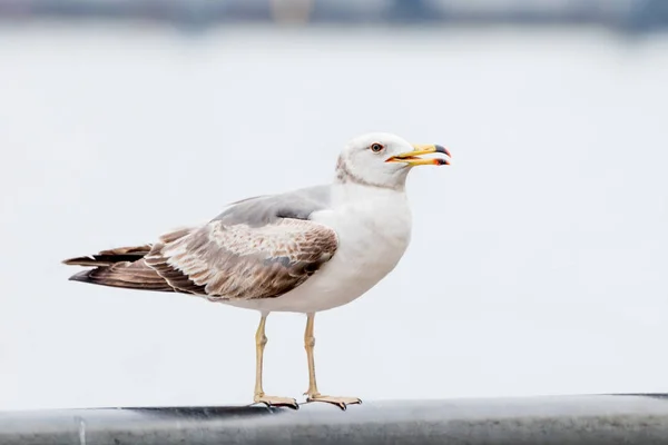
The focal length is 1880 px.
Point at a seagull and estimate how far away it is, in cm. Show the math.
Location: (287, 246)
Opposite edges: (70, 279), (448, 162)
Apparent size = sqrt((448 - 70)^2 + (279 - 162)^2) = 396 px
Physical size ≈ 50.0 cm
Depth = focal length * physical size / apparent size = 1880 * 50.0 / 396 = 237.4 cm
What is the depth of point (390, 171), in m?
2.35
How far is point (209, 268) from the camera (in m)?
2.44
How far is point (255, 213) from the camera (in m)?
2.45
